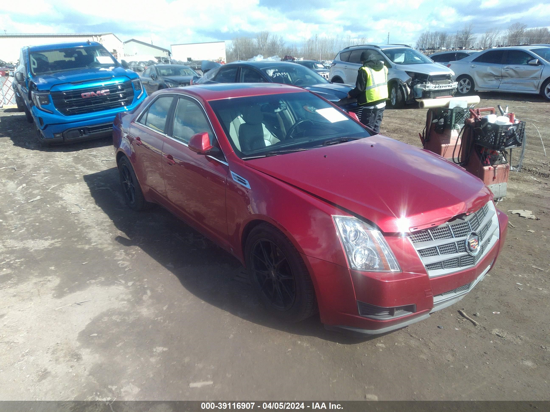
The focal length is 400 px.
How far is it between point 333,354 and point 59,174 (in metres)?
6.21

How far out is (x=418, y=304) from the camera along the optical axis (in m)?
2.48

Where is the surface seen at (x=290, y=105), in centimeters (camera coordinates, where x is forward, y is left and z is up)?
(401, -15, 101)

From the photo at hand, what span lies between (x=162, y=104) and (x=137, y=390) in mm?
3041

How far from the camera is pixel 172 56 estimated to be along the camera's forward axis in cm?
6544

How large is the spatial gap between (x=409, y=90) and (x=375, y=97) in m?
6.26

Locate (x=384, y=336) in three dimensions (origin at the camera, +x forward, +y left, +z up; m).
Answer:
(2.92, -0.80, -0.96)

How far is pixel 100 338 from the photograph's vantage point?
2977 mm

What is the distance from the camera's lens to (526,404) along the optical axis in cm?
230

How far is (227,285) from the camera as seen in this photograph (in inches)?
142

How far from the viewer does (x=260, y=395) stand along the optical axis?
2436 mm

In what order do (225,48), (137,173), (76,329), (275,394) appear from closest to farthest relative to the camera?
(275,394)
(76,329)
(137,173)
(225,48)

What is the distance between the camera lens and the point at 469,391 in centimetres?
241

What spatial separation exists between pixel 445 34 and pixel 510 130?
8313 cm

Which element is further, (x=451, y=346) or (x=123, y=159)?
(x=123, y=159)

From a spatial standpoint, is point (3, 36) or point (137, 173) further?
point (3, 36)

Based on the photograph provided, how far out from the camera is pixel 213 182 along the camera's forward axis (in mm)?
3412

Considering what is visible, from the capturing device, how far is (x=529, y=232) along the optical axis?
4332mm

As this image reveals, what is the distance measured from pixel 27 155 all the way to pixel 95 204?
4.04 meters

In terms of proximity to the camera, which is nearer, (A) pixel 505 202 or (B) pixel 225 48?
(A) pixel 505 202

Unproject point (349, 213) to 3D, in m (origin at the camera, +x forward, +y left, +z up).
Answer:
(2.51, -0.47, -0.05)

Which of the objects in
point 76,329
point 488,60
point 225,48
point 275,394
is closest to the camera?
point 275,394

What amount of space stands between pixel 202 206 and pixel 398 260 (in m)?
1.91
